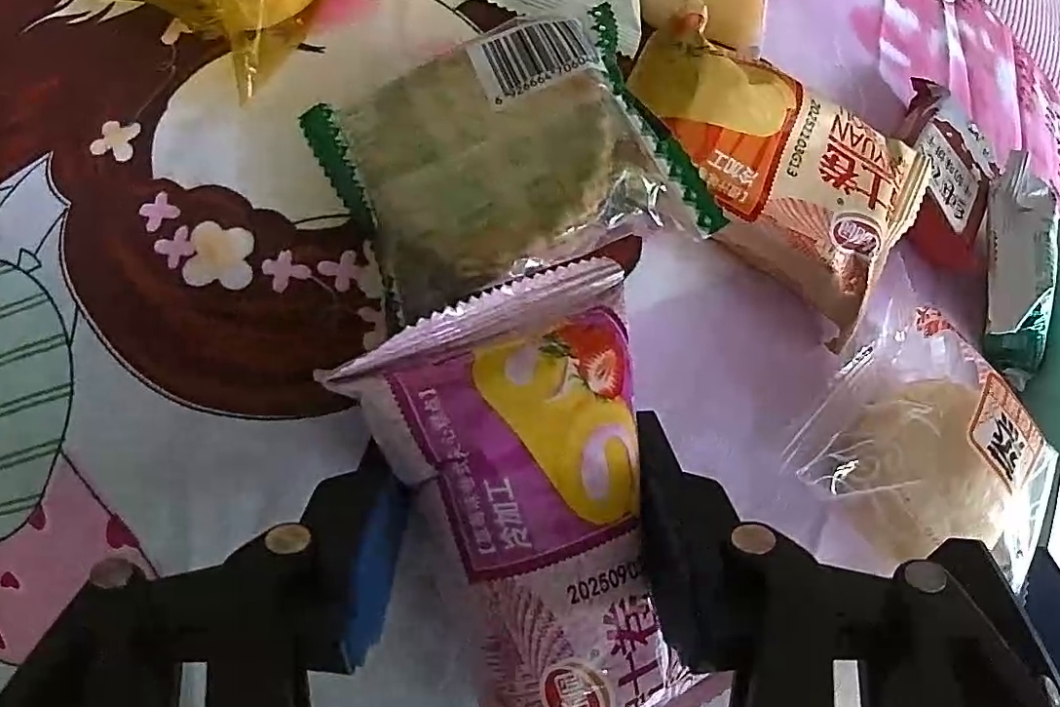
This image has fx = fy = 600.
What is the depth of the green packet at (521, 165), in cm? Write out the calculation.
Actual size ≈ 6.0 cm
Edges: (369, 231), (644, 113)
Size in pixels = sqrt((644 - 369)^2 + (231 - 113)^2) = 299 px
Depth = focal length * actual size / size in pixels = 600 * 6.0 / 299 = 12.0 cm
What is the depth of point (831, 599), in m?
0.07
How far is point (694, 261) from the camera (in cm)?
15.2
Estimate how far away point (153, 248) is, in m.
0.12
